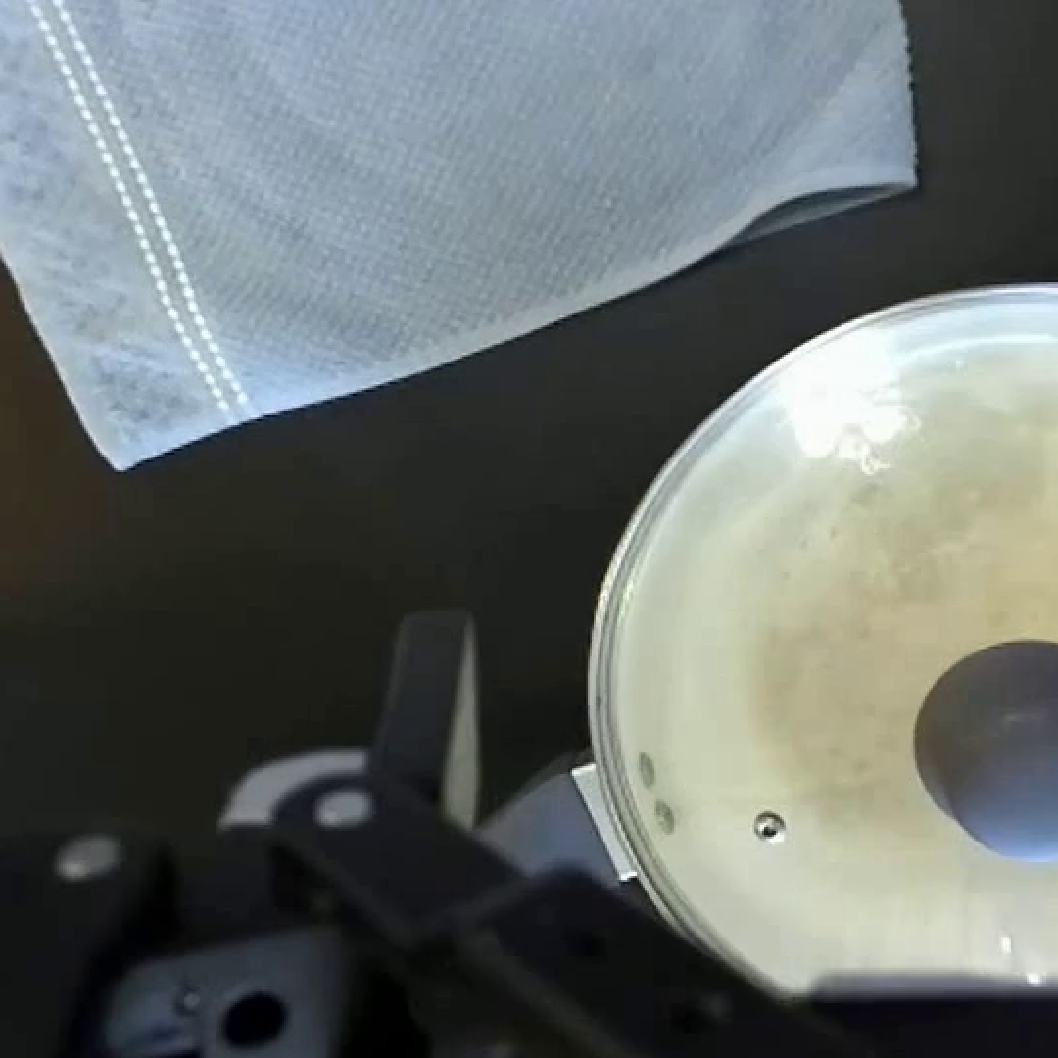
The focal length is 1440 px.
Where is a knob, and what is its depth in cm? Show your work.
Location: (1027, 749)
Edge pixels: (1026, 641), (1026, 861)
Apparent size = 861 - 641 = 220 px
Actual size ~ 6.4 cm
Depth = focal length * actual size / apparent size = 1440 * 6.4 / 220 = 41.9 cm
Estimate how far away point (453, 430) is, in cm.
54.8
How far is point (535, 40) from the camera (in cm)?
50.5
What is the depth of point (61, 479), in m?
0.579
